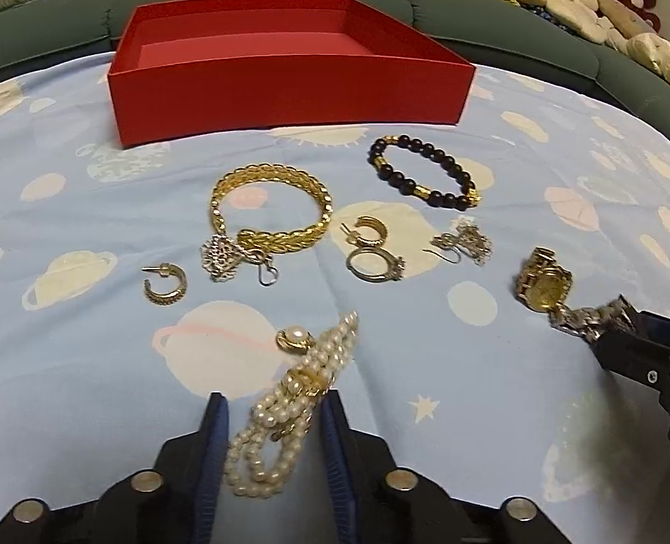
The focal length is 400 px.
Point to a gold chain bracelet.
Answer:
[273, 210]

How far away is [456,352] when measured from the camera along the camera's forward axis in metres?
0.149

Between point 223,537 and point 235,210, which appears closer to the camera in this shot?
point 223,537

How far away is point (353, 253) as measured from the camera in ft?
0.570

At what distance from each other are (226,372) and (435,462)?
0.253 feet

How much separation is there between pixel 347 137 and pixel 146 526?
8.88 inches

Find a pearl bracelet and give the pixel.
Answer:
[290,410]

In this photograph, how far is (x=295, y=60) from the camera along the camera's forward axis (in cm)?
20.9

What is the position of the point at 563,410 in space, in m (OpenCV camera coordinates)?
(0.096, 0.053, 0.138)

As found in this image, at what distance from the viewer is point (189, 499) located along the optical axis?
0.225 feet

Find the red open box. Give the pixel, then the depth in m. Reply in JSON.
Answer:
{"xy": [289, 68], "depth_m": 0.212}

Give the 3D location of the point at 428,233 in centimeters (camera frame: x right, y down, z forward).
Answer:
(4.6, -1.9, 19.2)

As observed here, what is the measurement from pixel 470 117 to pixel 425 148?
9.5 cm

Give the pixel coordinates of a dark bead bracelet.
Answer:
(428, 171)

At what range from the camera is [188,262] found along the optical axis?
0.525 ft

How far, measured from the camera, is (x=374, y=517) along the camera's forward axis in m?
0.069

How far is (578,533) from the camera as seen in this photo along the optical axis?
0.339ft

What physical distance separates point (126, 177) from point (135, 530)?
0.622ft

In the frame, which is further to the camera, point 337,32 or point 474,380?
point 337,32

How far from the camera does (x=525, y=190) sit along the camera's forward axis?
0.238m
